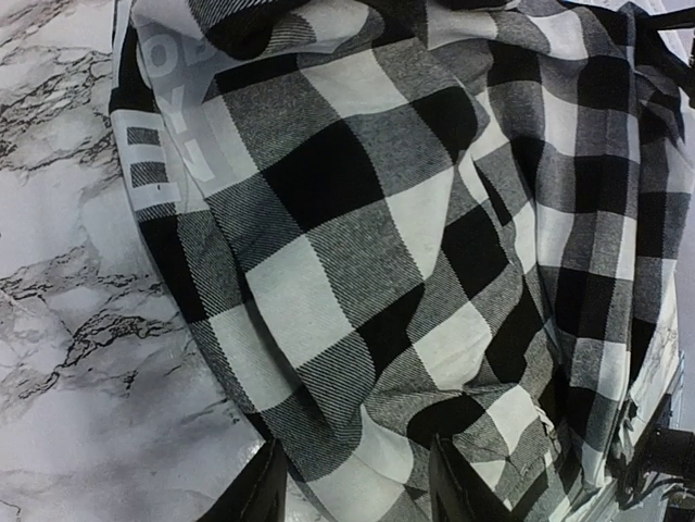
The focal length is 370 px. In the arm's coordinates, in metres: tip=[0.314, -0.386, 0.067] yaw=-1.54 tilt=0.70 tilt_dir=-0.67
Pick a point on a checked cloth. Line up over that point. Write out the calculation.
Checked cloth: at (408, 207)
Spot straight below the gripper: (305, 418)
Offset right in the image: about 0.037 m
Offset up in the image: about 0.080 m
Image right, in the arm's axes = (cos(yaw), sin(yaw)) = (cos(-1.54), sin(-1.54)) = (0.031, -1.000)
Image up, in the arm's axes = (-sin(yaw), cos(yaw)) = (1.000, 0.031)
Move = offset right * image right + offset up * image up = 0.037 * (0.031, -1.000) + 0.080 * (1.000, 0.031) = (0.081, -0.035) m
New position = tip + move = (0.314, -0.386) + (0.081, -0.035) = (0.395, -0.421) m
Length of the move = sqrt(0.081^2 + (-0.035)^2) = 0.088 m
Lined up before moving (within 0.02 m)? 0.088 >= 0.02, so no
